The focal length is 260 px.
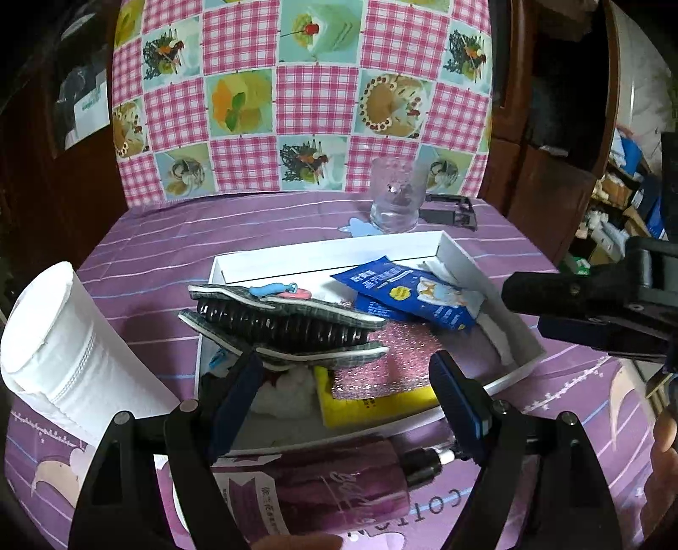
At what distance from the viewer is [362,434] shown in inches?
5.10

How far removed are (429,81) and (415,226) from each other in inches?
9.79

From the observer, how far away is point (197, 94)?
0.289 meters

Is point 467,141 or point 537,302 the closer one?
point 537,302

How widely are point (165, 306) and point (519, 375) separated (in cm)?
36.1

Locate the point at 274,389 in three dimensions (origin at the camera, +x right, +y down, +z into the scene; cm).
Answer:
(-4.5, 6.7, 15.1)

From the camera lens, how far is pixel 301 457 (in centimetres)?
11.2

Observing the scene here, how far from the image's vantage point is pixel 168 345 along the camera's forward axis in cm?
20.8

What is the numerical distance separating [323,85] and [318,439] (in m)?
0.436

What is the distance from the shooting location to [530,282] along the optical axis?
0.303ft

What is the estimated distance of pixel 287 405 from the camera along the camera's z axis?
15.0 centimetres

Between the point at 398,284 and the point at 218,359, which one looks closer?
the point at 218,359

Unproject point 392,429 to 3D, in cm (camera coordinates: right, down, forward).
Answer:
(2.9, 8.8, 13.8)

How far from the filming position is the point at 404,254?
12.24 inches

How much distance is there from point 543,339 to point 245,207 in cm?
47.8

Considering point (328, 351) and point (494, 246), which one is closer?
point (328, 351)

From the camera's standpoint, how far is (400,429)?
0.145 meters

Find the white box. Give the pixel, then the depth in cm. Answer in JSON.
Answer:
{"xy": [448, 250], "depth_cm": 29.5}
